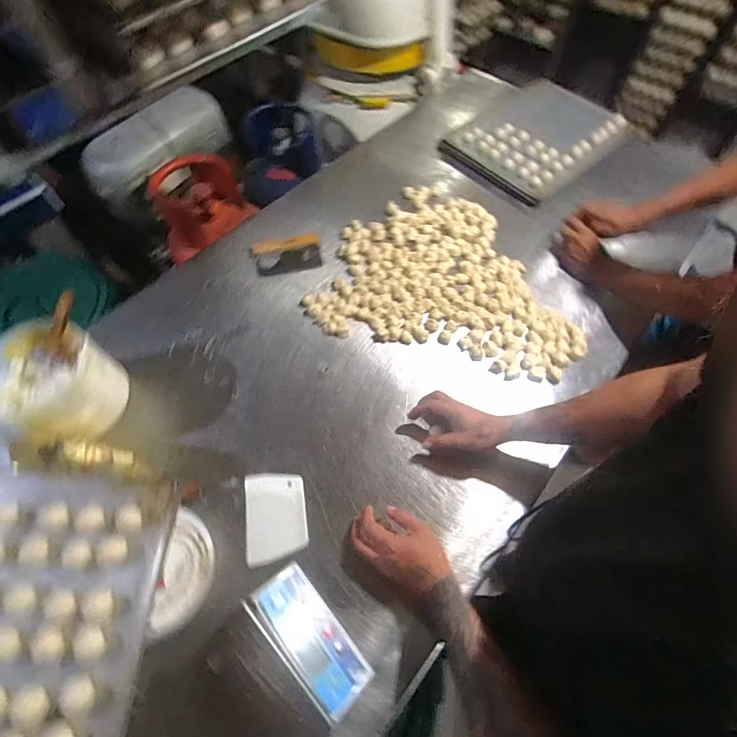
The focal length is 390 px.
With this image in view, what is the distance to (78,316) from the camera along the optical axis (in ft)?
3.91

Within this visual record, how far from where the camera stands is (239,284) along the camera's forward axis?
2.725 feet

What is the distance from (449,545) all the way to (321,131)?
51.25 inches

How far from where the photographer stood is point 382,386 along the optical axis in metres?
0.73

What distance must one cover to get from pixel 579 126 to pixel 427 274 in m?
0.80

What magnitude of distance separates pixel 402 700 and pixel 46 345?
29.54 inches

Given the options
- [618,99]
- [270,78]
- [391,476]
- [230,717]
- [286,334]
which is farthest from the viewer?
[618,99]

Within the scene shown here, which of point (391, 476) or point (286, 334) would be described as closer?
point (391, 476)

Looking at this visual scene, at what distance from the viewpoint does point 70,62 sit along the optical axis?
1.273 feet

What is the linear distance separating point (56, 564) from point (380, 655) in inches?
16.23

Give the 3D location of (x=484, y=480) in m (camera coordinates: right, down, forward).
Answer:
(0.194, 0.186, 0.645)

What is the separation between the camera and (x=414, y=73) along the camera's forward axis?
1186mm

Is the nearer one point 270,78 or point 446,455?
point 446,455

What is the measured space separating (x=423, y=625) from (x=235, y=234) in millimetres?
871

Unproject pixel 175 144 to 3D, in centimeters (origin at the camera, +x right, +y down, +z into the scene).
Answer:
(-60.8, -70.8, 121.9)

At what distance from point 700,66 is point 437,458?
2.03 m

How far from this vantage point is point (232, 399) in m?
0.72

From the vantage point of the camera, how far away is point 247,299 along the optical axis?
819 millimetres

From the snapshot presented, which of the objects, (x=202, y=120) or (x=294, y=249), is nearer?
(x=294, y=249)

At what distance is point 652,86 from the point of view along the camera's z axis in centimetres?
178.8

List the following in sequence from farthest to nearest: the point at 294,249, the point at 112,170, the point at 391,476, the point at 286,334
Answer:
the point at 112,170 → the point at 294,249 → the point at 286,334 → the point at 391,476

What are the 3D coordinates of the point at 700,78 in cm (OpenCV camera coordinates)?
(131.5, -115.0, 153.1)

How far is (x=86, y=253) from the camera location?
1302mm
